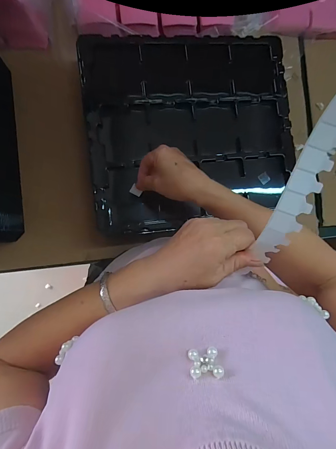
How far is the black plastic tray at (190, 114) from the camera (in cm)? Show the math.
Edges: (87, 136), (292, 136)
Real size: about 35.7 cm
Apparent size = 292 - 87 = 205 px
Focal length: about 270 px
Depth = focal length * real size / apparent size = 270 * 35.7 / 205 = 47.0 cm
